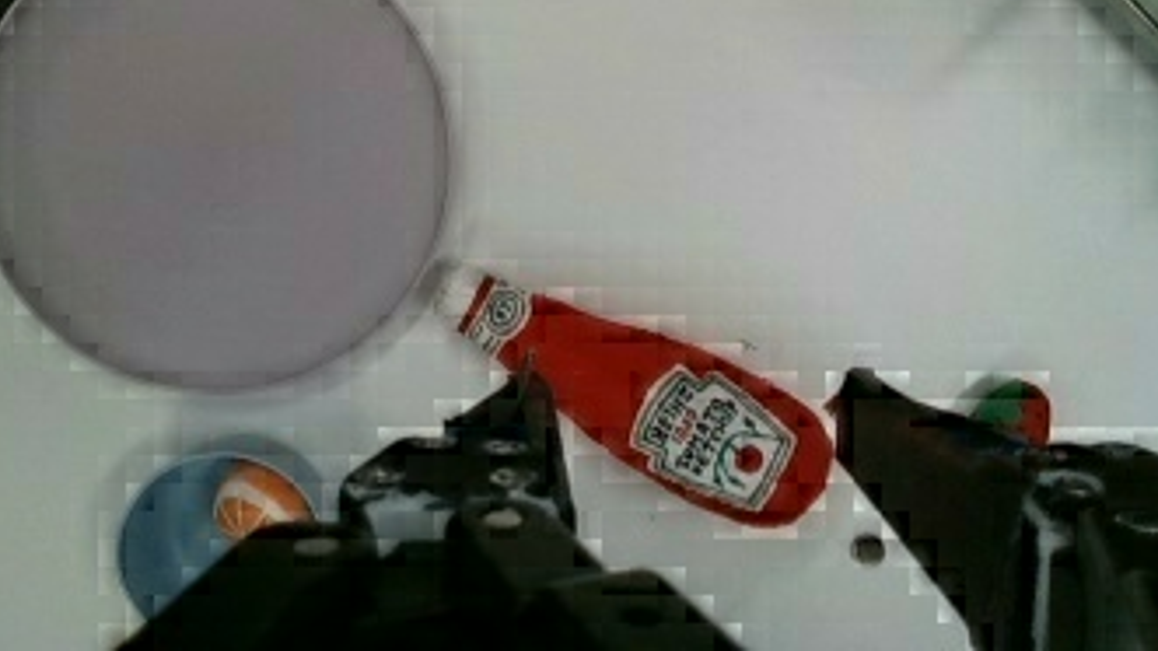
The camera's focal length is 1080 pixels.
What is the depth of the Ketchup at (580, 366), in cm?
53.9
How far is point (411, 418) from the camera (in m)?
0.575
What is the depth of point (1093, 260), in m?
0.593
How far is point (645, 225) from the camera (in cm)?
58.0
